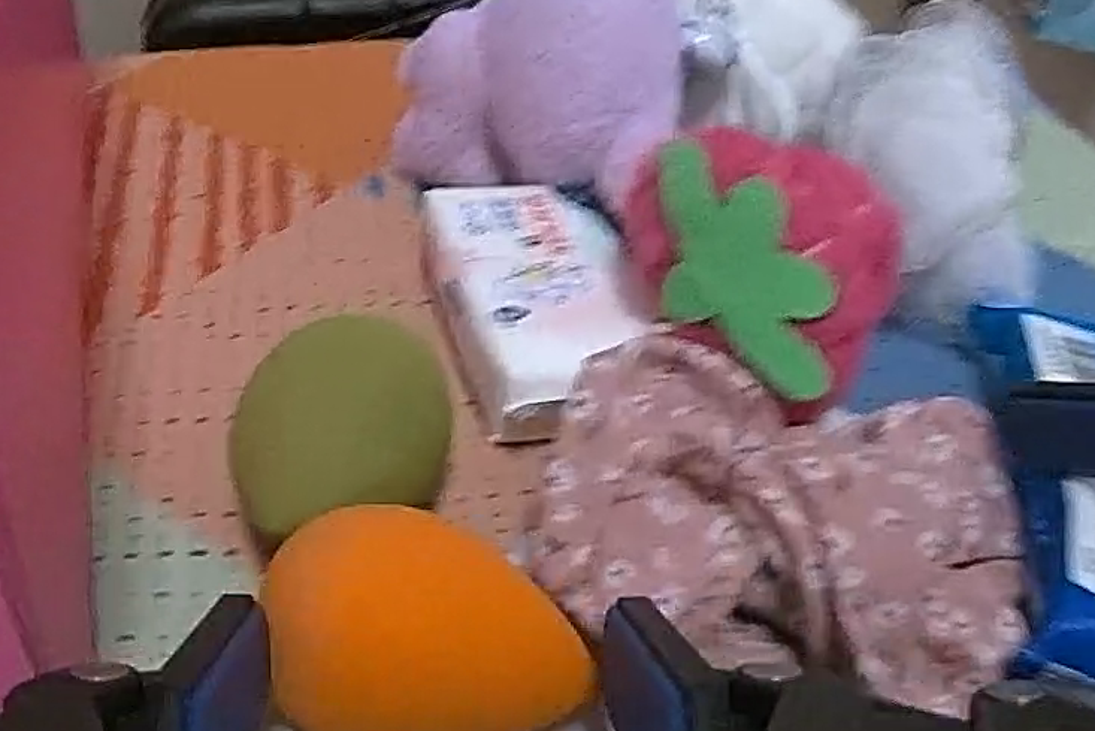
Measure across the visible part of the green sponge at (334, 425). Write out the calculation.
Actual size ≈ 4.2 cm
Edges: (229, 457), (449, 392)
Size in pixels = √((449 − 229)² + (457 − 392)²) = 229 px
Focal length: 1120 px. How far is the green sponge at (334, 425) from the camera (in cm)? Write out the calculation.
Depth = focal length × actual size / size in pixels = 1120 × 4.2 / 229 = 20.5 cm
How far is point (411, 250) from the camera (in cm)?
30.0
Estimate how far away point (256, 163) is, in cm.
33.8
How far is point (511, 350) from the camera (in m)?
0.232
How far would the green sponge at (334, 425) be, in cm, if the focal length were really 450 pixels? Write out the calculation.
Depth = focal length × actual size / size in pixels = 450 × 4.2 / 229 = 8.3 cm
